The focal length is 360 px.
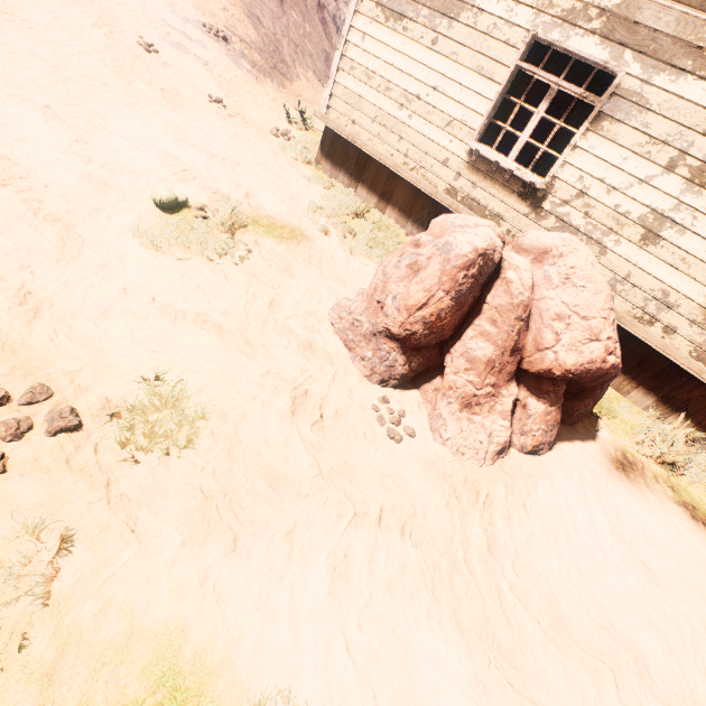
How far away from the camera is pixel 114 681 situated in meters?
1.69

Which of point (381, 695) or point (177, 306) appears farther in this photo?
point (177, 306)

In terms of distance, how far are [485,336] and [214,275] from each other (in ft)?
9.97

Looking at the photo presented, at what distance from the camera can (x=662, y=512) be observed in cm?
406

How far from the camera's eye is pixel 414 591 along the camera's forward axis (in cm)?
246

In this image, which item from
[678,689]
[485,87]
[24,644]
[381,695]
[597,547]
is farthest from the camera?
[485,87]

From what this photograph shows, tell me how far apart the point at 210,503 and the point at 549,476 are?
3.36 m

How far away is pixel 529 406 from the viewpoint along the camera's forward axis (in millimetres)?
3888

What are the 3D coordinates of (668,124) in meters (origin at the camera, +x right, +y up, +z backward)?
(3.90, 2.82, -4.43)

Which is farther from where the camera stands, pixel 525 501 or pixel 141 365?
pixel 525 501

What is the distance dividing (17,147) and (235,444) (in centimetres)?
488

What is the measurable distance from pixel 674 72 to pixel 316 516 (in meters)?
6.32

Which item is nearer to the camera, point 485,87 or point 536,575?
point 536,575

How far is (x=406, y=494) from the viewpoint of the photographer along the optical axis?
2985mm

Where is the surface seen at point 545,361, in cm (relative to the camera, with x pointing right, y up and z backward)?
(193, -8, -360)

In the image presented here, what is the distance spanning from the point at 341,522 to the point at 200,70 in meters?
11.6

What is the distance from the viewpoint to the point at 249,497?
8.19 ft

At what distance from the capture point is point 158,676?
1.73 m

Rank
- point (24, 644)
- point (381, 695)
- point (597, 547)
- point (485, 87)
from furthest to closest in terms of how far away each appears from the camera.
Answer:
point (485, 87) → point (597, 547) → point (381, 695) → point (24, 644)

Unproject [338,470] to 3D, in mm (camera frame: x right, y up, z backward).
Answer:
(-113, -957, -2927)

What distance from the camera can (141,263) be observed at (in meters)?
3.78

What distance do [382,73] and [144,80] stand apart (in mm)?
5197

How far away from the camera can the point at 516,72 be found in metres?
5.24
